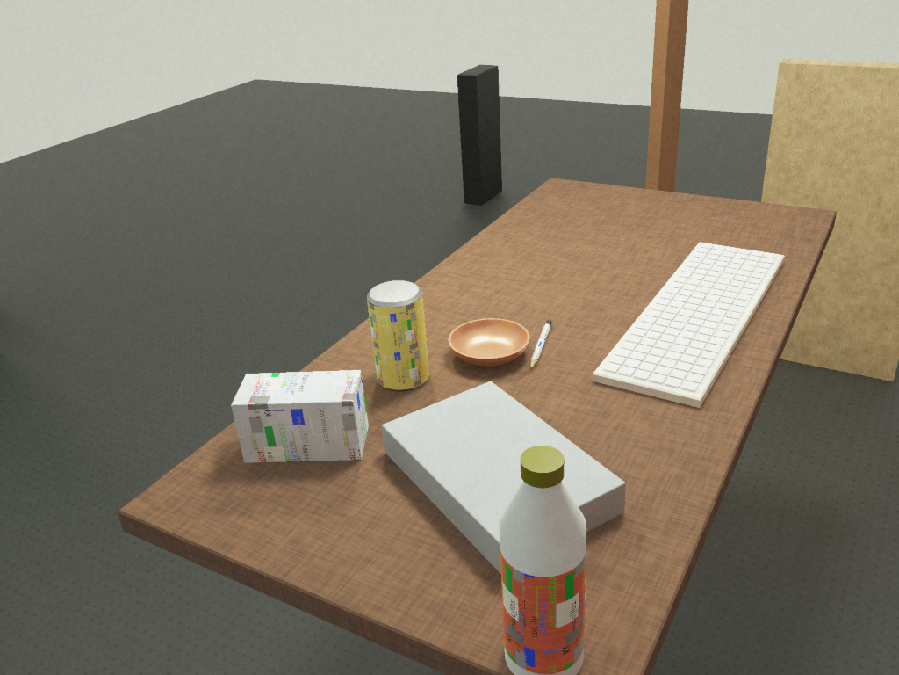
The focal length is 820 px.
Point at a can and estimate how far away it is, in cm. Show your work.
Location: (399, 335)
Edge pixels: (393, 281), (403, 390)
Size in the image = √((403 - 393)² + (390 - 281)²) = 109 px
True size ≈ 13.2 cm
Distance from the camera = focal length × true size / size in the image = 820 × 13.2 / 109 = 99.3 cm
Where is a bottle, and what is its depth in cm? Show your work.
Location: (542, 569)
Edge pixels: (500, 560), (585, 560)
Size in the image = 585 - 500 = 85 px
True size ≈ 5.9 cm
Distance from the camera = focal length × true size / size in the image = 820 × 5.9 / 85 = 56.9 cm
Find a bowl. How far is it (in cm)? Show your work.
Location: (489, 341)
Edge pixels: (449, 342), (528, 342)
Size in the image = 528 - 449 = 79 px
True size ≈ 10.2 cm
Distance from the camera = focal length × true size / size in the image = 820 × 10.2 / 79 = 105.9 cm
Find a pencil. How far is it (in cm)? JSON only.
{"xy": [540, 343], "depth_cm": 106.4}
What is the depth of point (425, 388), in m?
1.001
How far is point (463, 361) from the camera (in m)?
1.052
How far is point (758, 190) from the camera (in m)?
3.716
